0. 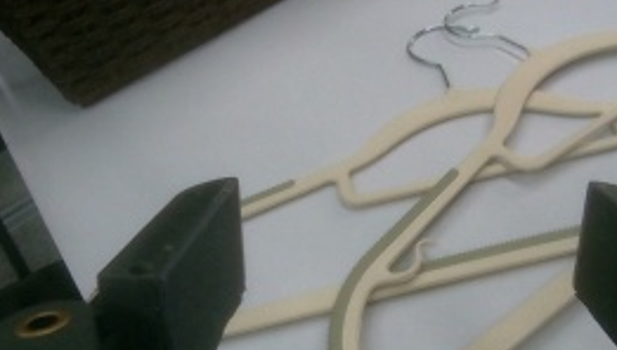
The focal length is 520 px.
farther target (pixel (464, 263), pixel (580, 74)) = pixel (580, 74)
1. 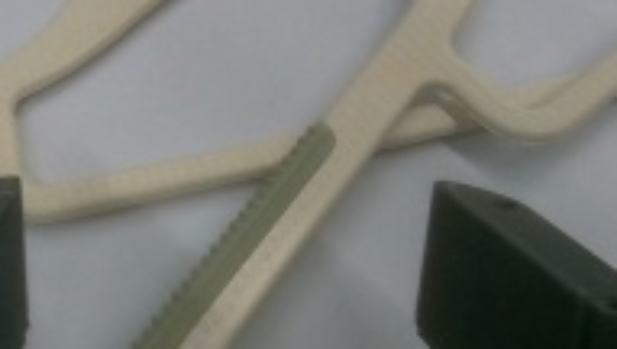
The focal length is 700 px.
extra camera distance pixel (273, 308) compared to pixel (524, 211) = 3 centimetres
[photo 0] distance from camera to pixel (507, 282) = 22 centimetres
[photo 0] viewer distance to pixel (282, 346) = 22 centimetres
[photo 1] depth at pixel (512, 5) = 16 centimetres
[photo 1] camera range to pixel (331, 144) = 13 centimetres
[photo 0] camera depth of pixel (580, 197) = 24 centimetres
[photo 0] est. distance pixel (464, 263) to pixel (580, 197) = 7 centimetres
